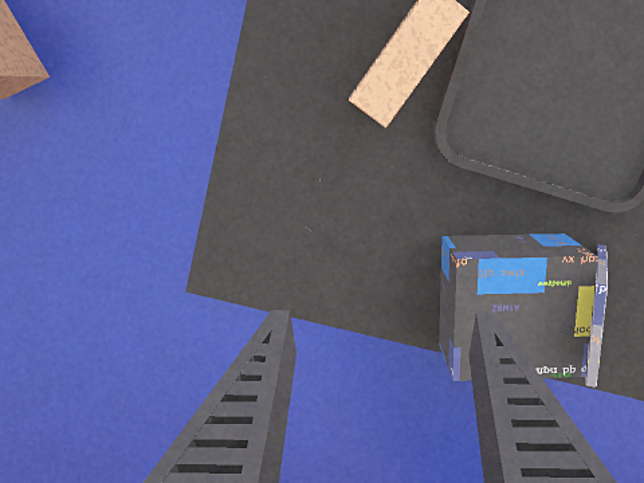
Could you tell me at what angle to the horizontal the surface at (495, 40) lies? 0 degrees.
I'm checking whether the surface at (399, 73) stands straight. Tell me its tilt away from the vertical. 90 degrees.
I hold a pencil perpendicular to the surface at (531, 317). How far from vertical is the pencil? 0 degrees.
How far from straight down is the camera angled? 16 degrees.
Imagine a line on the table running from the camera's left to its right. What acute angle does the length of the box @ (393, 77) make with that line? 55 degrees.
